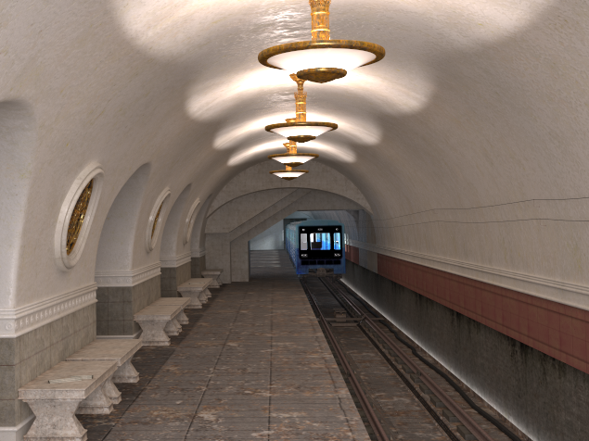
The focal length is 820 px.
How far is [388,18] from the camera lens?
8110 millimetres

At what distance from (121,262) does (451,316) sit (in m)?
6.67

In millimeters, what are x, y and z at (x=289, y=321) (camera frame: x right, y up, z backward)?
(-99, -2004, -16361)

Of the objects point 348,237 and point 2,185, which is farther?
point 348,237

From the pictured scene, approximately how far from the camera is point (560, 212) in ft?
30.5

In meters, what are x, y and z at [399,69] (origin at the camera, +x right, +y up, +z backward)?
(1.27, 1.84, -10.07)

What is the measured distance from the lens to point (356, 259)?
3340 centimetres

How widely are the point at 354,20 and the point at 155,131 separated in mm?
3371

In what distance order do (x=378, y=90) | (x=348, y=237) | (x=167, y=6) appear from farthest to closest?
(x=348, y=237) > (x=378, y=90) > (x=167, y=6)

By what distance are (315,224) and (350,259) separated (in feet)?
7.07

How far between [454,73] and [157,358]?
596 cm

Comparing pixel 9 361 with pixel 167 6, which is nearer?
pixel 167 6

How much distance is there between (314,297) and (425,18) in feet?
85.2

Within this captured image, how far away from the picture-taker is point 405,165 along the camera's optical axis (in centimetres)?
1624

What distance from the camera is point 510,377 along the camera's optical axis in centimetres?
1228

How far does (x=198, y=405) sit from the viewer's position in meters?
8.85

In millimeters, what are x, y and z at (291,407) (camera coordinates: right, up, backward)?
(-35, -1970, -8765)

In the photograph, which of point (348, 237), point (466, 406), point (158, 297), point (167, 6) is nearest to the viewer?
point (167, 6)

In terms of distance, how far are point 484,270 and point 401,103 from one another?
120 inches

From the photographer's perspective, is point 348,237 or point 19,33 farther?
point 348,237

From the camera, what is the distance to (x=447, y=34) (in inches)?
315

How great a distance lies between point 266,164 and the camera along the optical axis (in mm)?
25737

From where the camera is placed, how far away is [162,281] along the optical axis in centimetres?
1912
